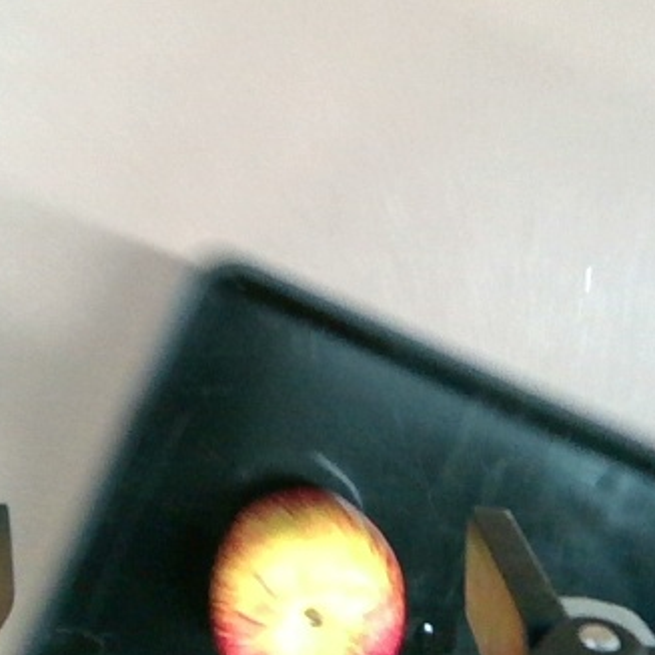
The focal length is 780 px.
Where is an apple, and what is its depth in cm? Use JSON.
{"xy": [307, 575], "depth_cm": 26.1}
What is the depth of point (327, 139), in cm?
32.6
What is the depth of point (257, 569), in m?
0.261
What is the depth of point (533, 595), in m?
0.118
